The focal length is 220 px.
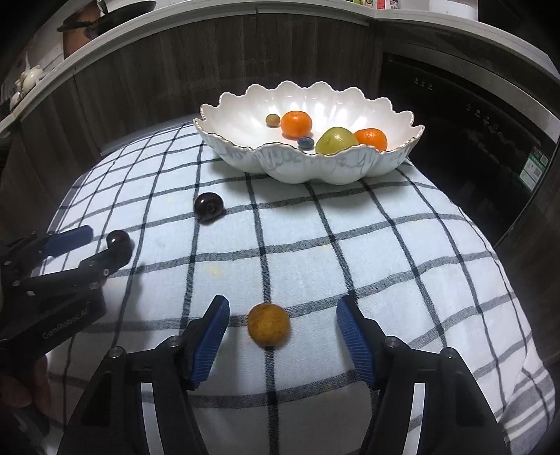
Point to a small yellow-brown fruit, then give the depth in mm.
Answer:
(268,324), 112 mm

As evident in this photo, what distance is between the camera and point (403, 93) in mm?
459

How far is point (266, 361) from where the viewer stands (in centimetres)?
11.7

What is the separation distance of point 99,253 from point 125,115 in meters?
0.647

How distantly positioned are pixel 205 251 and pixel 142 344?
0.093m

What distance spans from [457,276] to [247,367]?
185 mm

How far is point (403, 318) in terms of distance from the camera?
12.8cm

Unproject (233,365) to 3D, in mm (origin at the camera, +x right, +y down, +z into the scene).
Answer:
(-31, 77, 115)

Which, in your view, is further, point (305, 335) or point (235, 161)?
point (235, 161)

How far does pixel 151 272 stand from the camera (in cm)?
15.8

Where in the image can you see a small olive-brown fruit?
(272,120)

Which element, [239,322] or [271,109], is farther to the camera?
[271,109]

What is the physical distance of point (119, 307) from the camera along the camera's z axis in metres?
0.135

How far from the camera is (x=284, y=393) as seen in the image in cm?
10.4

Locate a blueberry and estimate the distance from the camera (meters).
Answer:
(305,142), 0.252 meters

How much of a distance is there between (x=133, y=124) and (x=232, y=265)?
2.233 ft

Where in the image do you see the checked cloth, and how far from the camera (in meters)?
[350,263], 0.162 meters

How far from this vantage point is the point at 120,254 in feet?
0.440

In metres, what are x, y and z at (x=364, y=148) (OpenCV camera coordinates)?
(0.060, -0.069, 0.141)

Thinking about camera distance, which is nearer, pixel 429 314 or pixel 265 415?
pixel 265 415

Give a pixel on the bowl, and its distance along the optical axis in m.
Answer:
(245, 116), 0.300 m

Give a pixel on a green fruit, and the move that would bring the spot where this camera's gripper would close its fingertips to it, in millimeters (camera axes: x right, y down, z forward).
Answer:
(335, 141), offset (52, -137, 67)

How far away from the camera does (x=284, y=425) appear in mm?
91
